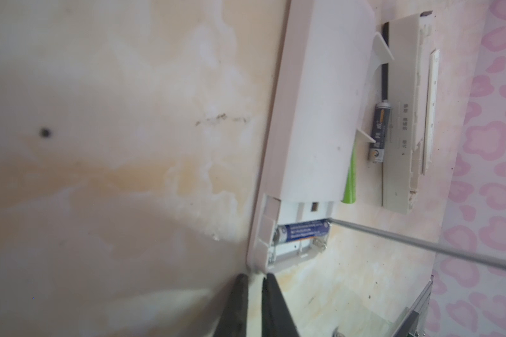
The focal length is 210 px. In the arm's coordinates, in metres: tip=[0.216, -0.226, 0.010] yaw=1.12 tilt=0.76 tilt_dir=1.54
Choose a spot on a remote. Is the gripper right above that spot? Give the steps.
Remote: pixel (314, 105)
Spot straight below the gripper: (243, 280)
Gap right in the picture ≈ 0.022 m
Gap up in the picture ≈ 0.073 m
Picture right, in the arm's axes = (cos(yaw), sin(yaw)) = (cos(1.12), sin(1.12)) = (0.436, 0.900)
Picture up, in the arm's axes = (-sin(yaw), cos(yaw)) = (-0.900, 0.436)
Move = gap right × picture right + gap up × picture up = 0.022 × (0.436, 0.900) + 0.073 × (-0.900, 0.436) = (-0.056, 0.052) m
Target = tip + move = (0.216, -0.226) + (-0.056, 0.052) = (0.160, -0.174) m
Length of the move = √((-0.056)² + 0.052²) = 0.076 m
Lined up (within 0.02 m)? 0.076 ≥ 0.02, so no
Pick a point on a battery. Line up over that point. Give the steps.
Battery: pixel (300, 231)
Spot straight below the gripper: (243, 280)
Gap right in the picture ≈ 0.023 m
Gap up in the picture ≈ 0.019 m
Picture right, in the arm's axes = (cos(yaw), sin(yaw)) = (cos(1.12), sin(1.12)) = (0.436, 0.900)
Picture up, in the arm's axes = (-sin(yaw), cos(yaw)) = (-0.900, 0.436)
Move = gap right × picture right + gap up × picture up = 0.023 × (0.436, 0.900) + 0.019 × (-0.900, 0.436) = (-0.007, 0.029) m
Target = tip + move = (0.216, -0.226) + (-0.007, 0.029) = (0.209, -0.197) m
Length of the move = √((-0.007)² + 0.029²) = 0.030 m
Lined up already (within 0.02 m)? 0.030 ≥ 0.02, so no
